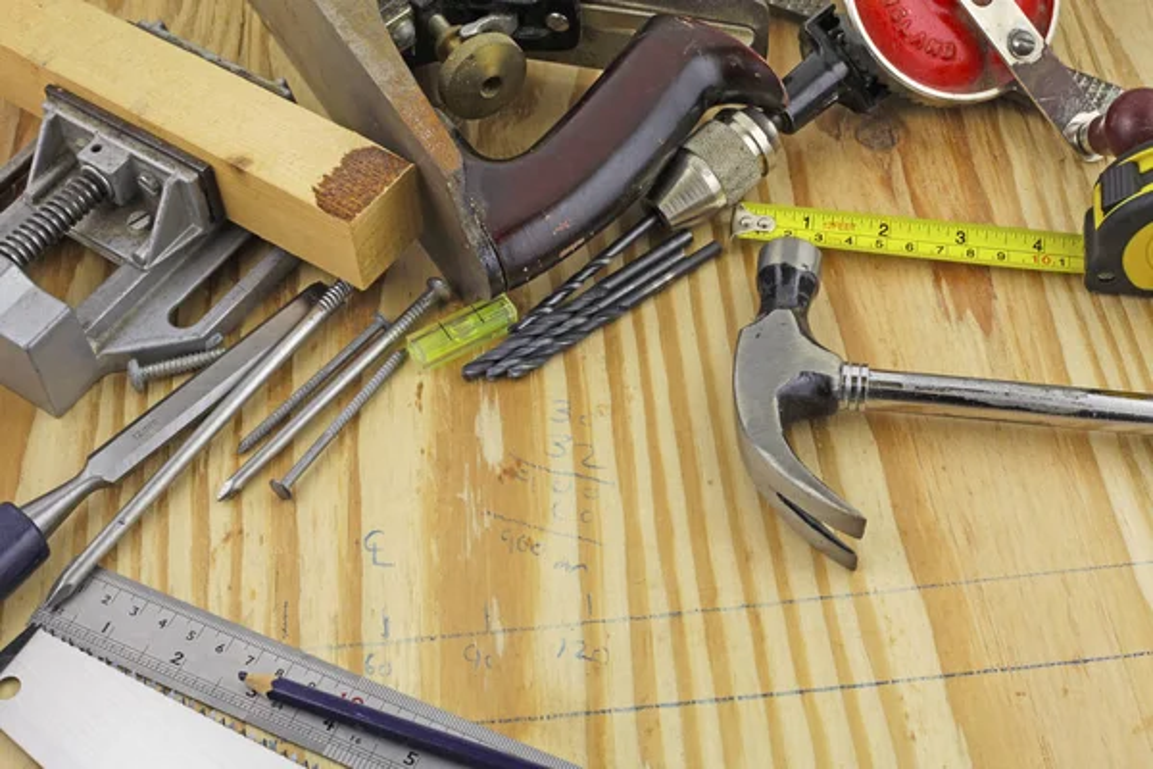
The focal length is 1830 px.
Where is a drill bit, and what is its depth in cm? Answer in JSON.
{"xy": [575, 306], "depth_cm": 64.4}
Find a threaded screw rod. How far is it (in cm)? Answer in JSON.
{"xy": [195, 443], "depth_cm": 60.6}
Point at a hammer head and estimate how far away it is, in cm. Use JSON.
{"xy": [790, 396], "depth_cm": 59.7}
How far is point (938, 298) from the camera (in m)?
0.65
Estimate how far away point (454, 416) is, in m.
0.63
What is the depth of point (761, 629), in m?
0.58
